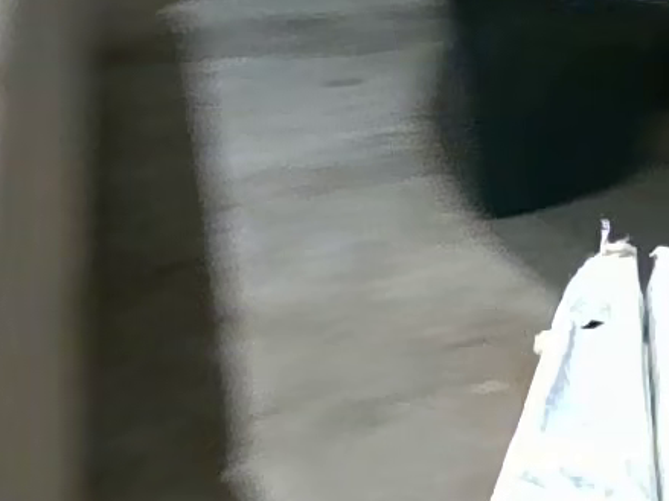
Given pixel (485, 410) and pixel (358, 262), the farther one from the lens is pixel (358, 262).
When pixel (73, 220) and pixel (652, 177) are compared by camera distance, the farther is pixel (652, 177).
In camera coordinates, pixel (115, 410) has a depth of 96.8 cm.
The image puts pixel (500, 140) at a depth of 105.7 cm.
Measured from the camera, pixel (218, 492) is 88.6 cm away.
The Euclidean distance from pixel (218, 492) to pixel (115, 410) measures 14.3 cm.
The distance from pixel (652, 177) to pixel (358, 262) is 39.6 cm.
